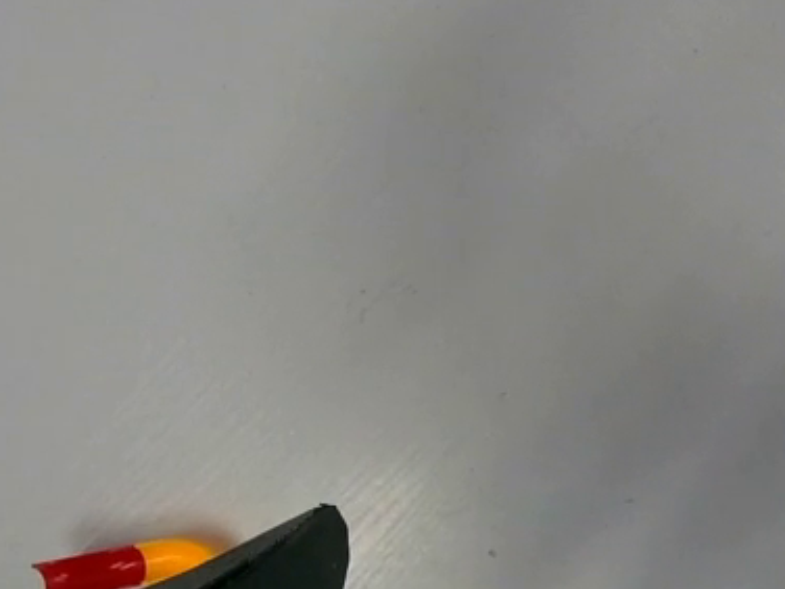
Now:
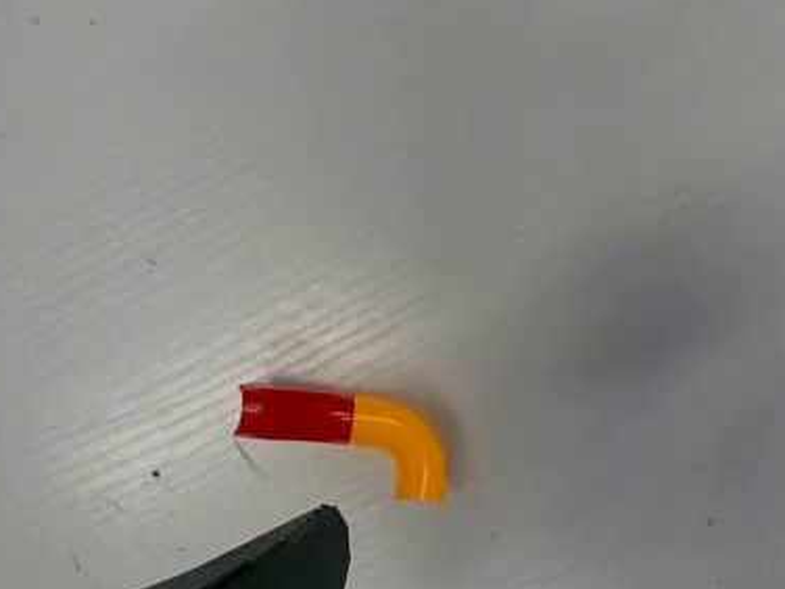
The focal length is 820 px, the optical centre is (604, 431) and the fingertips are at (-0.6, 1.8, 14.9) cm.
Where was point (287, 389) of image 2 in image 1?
[81, 555]
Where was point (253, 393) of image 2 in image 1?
[52, 567]
